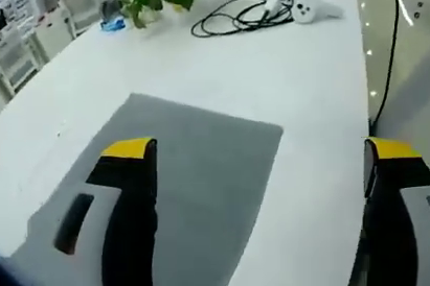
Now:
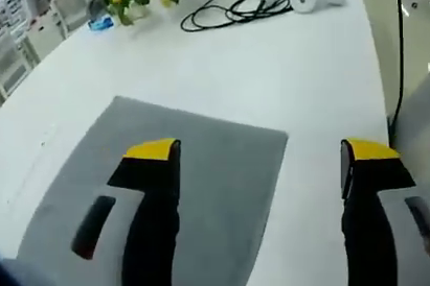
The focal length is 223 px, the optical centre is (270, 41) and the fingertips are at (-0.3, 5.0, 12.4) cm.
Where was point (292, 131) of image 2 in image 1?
[287, 125]
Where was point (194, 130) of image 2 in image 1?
[203, 124]
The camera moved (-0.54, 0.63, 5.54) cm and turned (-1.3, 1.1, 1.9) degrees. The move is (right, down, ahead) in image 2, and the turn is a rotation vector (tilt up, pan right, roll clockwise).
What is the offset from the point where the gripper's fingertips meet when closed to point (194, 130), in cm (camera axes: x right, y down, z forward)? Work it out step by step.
In image 1: (203, 124)
Lens distortion: too large to triangulate
Depth by eye: about 27.8 cm
Right of the camera: about -10.6 cm
Down from the camera: about 12.5 cm
From the fingertips = (right, down, depth) - fingertips = (-10.6, 12.5, 27.8) - (-0.3, 5.0, 12.4) = (-10.3, 7.5, 15.4) cm
Between the fingers? no
